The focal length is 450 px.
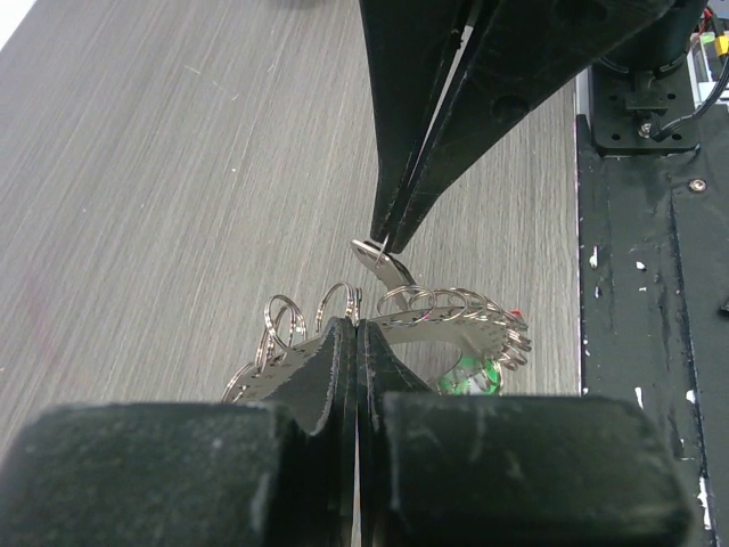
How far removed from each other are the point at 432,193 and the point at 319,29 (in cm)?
41.9

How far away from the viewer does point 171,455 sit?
32mm

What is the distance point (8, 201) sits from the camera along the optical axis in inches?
17.51

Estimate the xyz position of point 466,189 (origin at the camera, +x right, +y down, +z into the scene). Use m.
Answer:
(0.078, -0.067, 0.348)

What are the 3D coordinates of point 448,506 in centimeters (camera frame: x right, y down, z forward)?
(0.6, 1.6, 3.0)

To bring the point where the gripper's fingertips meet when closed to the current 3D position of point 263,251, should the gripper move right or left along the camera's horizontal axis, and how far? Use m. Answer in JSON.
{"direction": "left", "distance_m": 0.078}

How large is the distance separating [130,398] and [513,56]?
337mm

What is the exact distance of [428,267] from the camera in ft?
1.07

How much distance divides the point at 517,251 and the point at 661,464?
30.0 centimetres

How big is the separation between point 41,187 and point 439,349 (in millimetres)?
425

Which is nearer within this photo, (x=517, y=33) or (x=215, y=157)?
(x=517, y=33)

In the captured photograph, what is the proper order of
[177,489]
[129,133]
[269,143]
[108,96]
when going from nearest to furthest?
[177,489] < [269,143] < [129,133] < [108,96]

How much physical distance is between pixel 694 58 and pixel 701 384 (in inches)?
10.86

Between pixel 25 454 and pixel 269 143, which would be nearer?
pixel 25 454

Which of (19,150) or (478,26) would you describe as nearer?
(478,26)

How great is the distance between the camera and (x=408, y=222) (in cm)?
14.8

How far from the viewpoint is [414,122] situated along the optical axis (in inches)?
4.54

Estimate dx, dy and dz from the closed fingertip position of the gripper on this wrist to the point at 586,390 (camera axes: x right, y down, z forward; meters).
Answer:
(0.137, 0.051, 0.119)

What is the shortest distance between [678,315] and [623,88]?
190 mm

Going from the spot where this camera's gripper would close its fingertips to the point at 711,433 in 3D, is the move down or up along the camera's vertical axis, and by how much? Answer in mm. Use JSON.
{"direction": "down", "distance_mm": 69}

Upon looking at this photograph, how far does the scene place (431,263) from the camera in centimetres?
32.6

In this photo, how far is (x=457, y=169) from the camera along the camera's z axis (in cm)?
12.4

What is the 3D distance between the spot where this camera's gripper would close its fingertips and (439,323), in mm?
39

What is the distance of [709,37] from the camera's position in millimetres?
372

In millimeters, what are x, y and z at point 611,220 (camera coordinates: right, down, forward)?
(173, -39, 312)

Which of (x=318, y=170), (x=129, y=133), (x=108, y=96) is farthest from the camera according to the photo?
(x=108, y=96)

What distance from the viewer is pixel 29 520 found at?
2.9 centimetres
